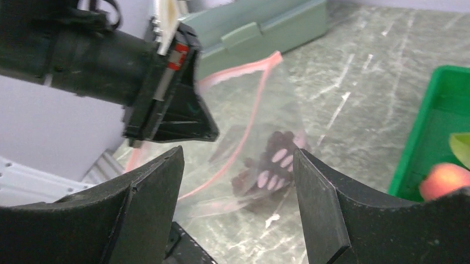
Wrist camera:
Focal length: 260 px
(1) If the left and right halves of the photo were swapped, would the green leaf at <467, 144> end up in the right half?
Solution: no
(2) Moving sideways at a steady speed, the green leaf at <467, 144> would exit the picture slowest by heading which way, right or left?
Solution: left
(3) If the peach at <443, 179> were pushed to the right in the image, would it end up nearer the photo's centre?
Solution: no
